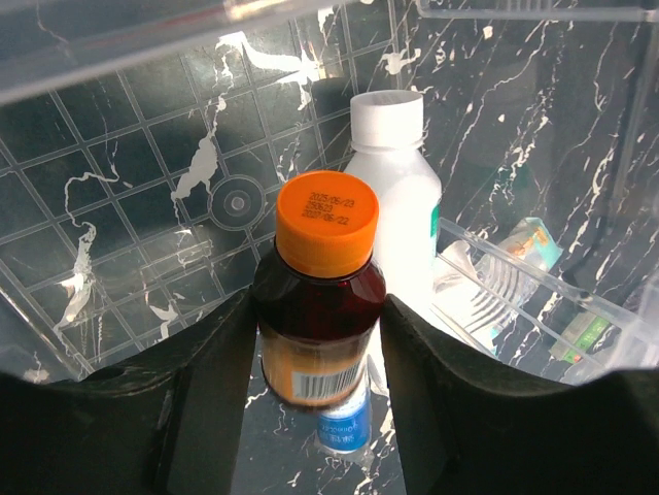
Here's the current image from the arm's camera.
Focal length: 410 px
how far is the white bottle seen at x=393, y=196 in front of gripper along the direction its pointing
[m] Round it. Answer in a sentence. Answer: Along the gripper's pointing direction, the white bottle seen at x=393, y=196 lies ahead of the fingertips by 0.04 metres.
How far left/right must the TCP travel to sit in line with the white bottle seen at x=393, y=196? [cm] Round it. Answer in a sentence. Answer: Measured sideways from the fingers, the position of the white bottle seen at x=393, y=196 is 3 centimetres right.
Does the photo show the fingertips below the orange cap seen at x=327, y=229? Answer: Yes.
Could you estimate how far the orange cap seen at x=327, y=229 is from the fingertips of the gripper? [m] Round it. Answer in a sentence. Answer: Right now, the orange cap seen at x=327, y=229 is 0.05 metres from the gripper tips.
